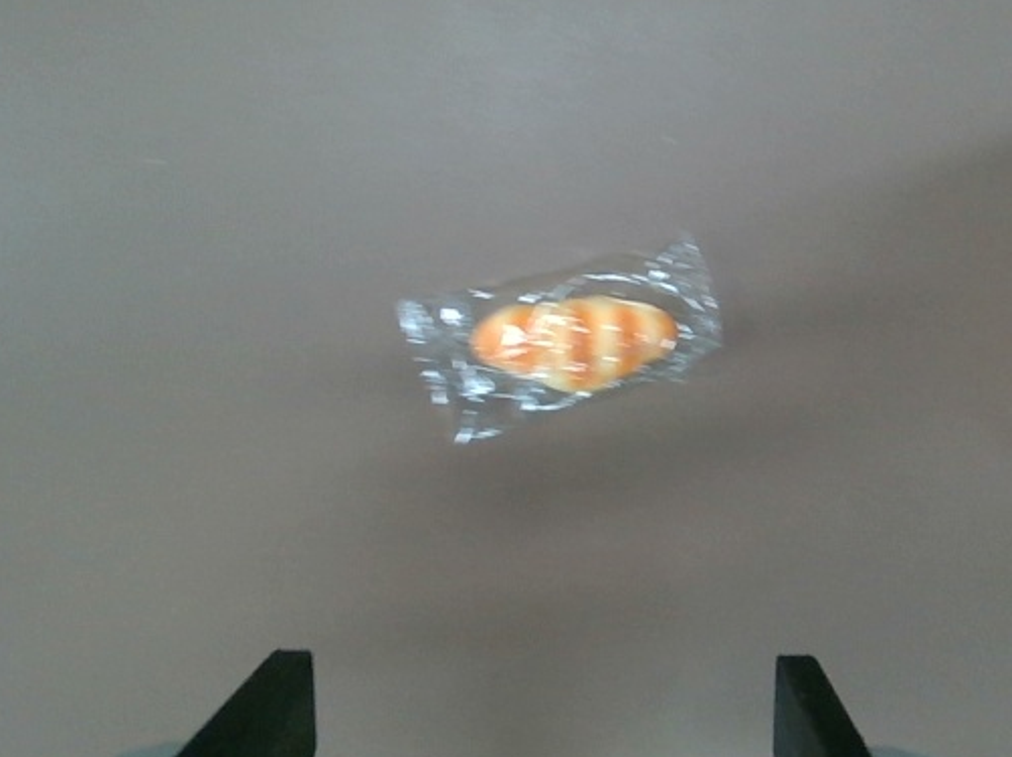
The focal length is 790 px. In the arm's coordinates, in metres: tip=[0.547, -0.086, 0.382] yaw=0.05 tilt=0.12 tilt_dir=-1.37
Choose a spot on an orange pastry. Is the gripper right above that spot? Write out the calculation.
Orange pastry: pixel (576, 344)
Spot straight below the gripper: (564, 304)
Error right in the image ≈ 0.007 m
Error up in the image ≈ -0.023 m
Image right, in the arm's axes = (cos(yaw), sin(yaw)) = (cos(0.05), sin(0.05)) = (0.999, 0.050)
Image up, in the arm's axes = (-sin(yaw), cos(yaw)) = (-0.050, 0.999)
Move = error right · image right + error up · image up = 0.007 · (0.999, 0.050) + (-0.023) · (-0.050, 0.999) = (0.008, -0.023) m
Target = tip + move = (0.547, -0.086) + (0.008, -0.023) = (0.555, -0.109) m
Length of the move = √(0.008² + (-0.023)²) = 0.024 m
Lined up (within 0.02 m)? 0.024 ≥ 0.02, so no
